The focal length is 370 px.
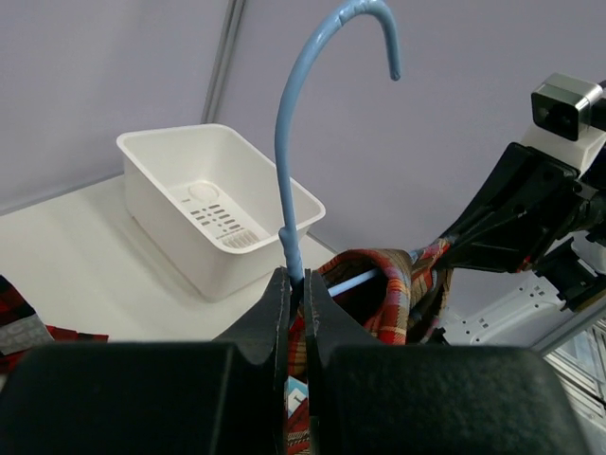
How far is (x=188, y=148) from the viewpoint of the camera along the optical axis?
81.8 centimetres

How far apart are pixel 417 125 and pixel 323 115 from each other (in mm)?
224

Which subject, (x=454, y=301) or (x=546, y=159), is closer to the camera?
(x=546, y=159)

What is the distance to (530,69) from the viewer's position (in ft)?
2.161

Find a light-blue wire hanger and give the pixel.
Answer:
[282,171]

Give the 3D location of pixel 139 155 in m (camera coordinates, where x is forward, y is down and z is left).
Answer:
(0.727, -0.148, 0.327)

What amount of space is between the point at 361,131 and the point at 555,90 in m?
0.595

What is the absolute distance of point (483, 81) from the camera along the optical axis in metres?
0.701

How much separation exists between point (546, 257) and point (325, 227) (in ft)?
1.747

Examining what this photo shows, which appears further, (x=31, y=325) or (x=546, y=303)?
(x=546, y=303)

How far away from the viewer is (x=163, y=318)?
625mm

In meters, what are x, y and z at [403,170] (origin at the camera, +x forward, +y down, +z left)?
(0.848, -0.140, -0.228)

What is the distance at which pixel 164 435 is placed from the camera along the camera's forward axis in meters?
0.035

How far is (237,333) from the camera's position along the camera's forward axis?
8.6 cm

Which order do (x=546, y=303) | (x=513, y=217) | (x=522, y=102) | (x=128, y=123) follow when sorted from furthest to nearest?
(x=128, y=123) → (x=522, y=102) → (x=546, y=303) → (x=513, y=217)

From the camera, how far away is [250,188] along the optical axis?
2.831ft

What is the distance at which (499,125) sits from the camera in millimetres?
719

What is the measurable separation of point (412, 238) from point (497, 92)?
0.367 m
